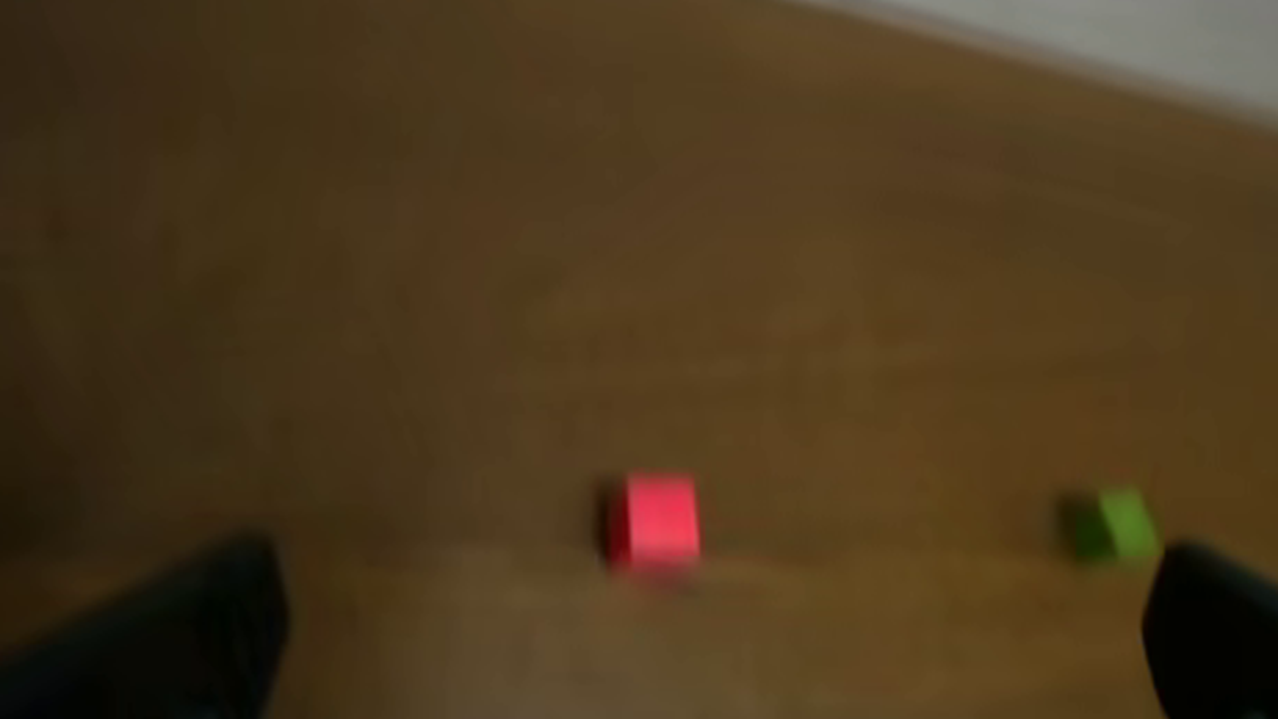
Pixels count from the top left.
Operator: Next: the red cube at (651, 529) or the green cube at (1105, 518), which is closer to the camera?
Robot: red cube
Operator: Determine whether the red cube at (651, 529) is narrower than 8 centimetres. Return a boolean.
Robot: True
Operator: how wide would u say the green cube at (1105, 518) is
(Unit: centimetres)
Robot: 3.9
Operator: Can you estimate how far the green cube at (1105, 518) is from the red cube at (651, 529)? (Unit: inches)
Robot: 8.7
